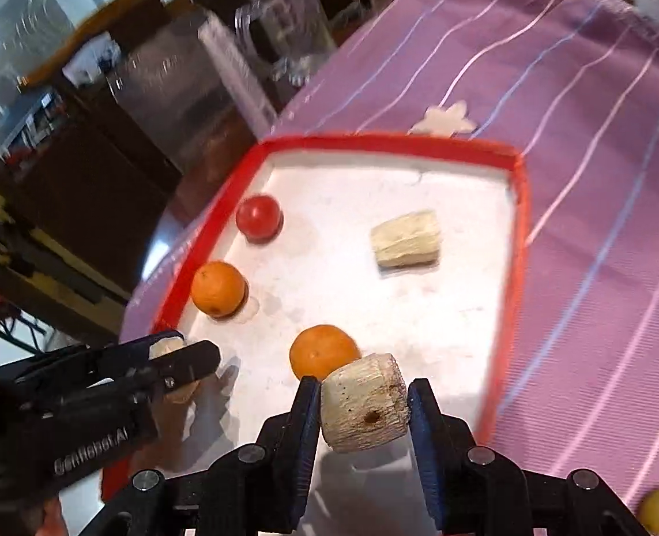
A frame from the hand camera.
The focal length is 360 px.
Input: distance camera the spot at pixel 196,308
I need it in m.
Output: Approximately 0.240 m.
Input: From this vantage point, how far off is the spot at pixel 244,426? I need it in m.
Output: Roughly 0.185 m from the viewpoint.
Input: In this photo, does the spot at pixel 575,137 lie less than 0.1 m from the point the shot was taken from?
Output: No
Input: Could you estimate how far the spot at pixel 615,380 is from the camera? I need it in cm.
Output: 12.8 cm from the camera.
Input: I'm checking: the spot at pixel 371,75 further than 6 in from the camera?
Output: Yes
